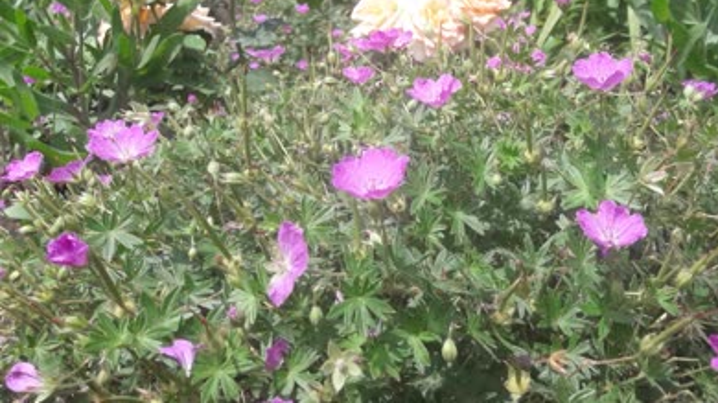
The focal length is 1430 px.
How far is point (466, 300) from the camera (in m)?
1.186
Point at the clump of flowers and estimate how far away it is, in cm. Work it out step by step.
Position in the image: (431, 10)
Opposite edges: (352, 17), (509, 2)
Size in pixels = √((509 - 352)² + (17 - 2)²) = 158 px
Real size ≈ 18.6 cm
Distance = focal length × real size / size in pixels = 1430 × 18.6 / 158 = 168.3 cm
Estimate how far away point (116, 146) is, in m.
1.242
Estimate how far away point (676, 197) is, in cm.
129.3
